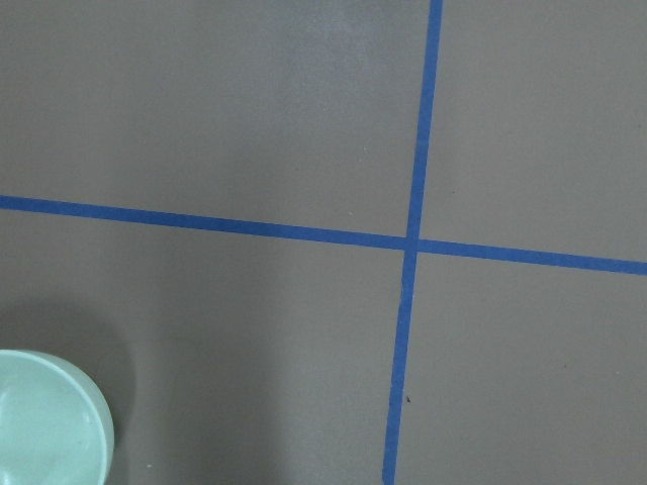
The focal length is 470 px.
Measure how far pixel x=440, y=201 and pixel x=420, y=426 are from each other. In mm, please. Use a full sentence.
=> Pixel x=440, y=201 and pixel x=420, y=426 sit about 180 mm from each other.
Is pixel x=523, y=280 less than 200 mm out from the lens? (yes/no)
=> no
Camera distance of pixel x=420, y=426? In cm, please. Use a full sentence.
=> From the viewpoint of this photo, pixel x=420, y=426 is 36.9 cm away.
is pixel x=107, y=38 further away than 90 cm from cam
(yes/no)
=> no
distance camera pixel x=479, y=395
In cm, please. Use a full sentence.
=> Pixel x=479, y=395 appears at a camera distance of 37.1 cm.
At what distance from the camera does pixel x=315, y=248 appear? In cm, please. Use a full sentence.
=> From the lens, pixel x=315, y=248 is about 36.8 cm away.
